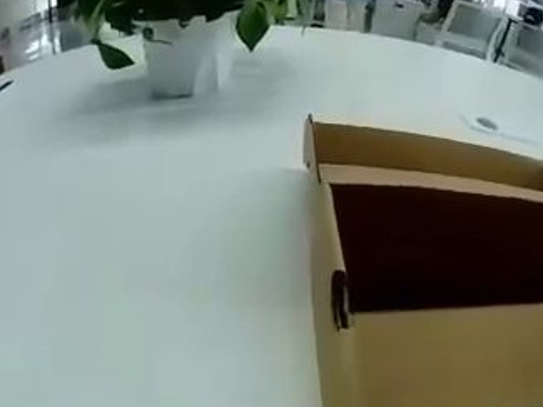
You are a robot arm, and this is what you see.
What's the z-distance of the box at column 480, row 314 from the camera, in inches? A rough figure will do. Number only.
9

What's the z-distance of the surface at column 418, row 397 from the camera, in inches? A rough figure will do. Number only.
7

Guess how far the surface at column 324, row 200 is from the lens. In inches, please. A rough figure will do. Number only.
7

